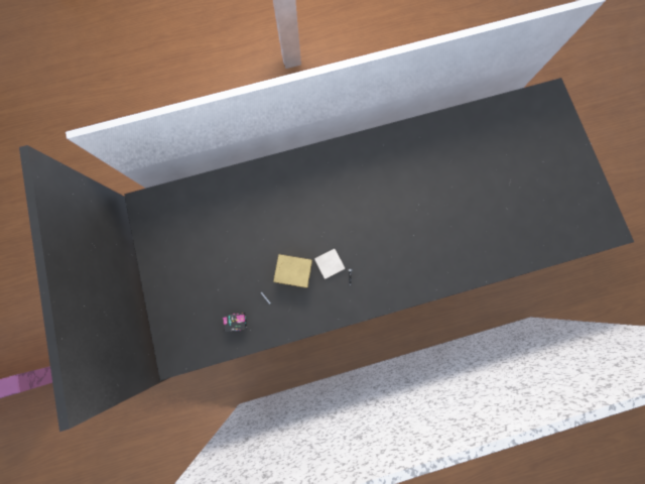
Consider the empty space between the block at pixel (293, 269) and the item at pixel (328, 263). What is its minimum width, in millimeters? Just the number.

11

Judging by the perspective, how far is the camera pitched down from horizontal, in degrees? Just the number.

80

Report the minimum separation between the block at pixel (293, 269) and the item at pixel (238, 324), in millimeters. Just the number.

135

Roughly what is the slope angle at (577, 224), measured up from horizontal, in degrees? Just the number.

0

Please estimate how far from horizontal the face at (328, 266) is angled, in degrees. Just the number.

0

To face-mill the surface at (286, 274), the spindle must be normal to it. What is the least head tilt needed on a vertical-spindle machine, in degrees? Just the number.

7

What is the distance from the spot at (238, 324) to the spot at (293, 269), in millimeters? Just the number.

242

